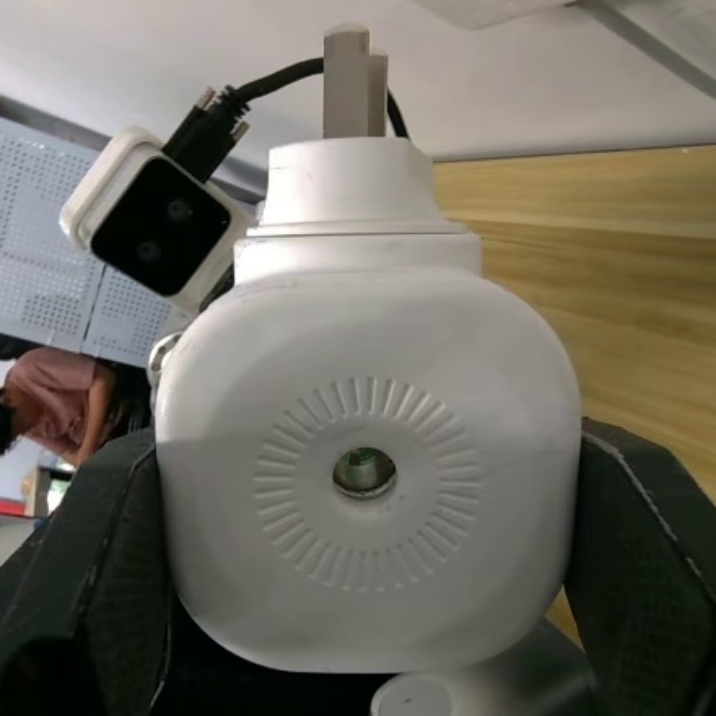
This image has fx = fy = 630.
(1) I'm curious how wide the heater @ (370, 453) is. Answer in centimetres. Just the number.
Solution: 5.5
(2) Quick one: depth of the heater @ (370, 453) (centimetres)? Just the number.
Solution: 8.6
